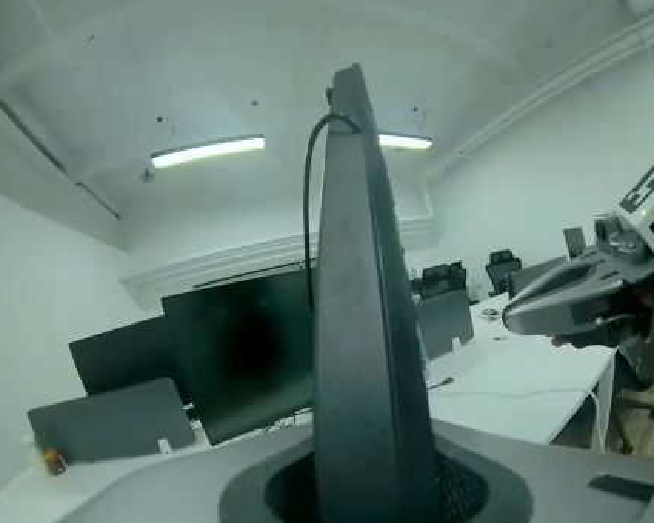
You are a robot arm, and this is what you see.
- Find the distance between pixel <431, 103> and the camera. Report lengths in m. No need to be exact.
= 2.9
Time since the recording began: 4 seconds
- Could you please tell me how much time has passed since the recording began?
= 4 seconds
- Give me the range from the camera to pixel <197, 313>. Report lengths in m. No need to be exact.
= 0.5
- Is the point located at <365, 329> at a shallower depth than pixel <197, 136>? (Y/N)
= Y
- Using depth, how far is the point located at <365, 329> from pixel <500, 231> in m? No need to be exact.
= 3.8
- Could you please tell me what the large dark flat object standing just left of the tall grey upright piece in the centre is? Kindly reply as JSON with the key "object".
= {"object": "monitor"}
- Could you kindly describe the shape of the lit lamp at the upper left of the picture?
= It is a long, thin, straight bar.
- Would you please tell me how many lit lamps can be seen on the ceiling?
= There are two lit lamps on the ceiling.
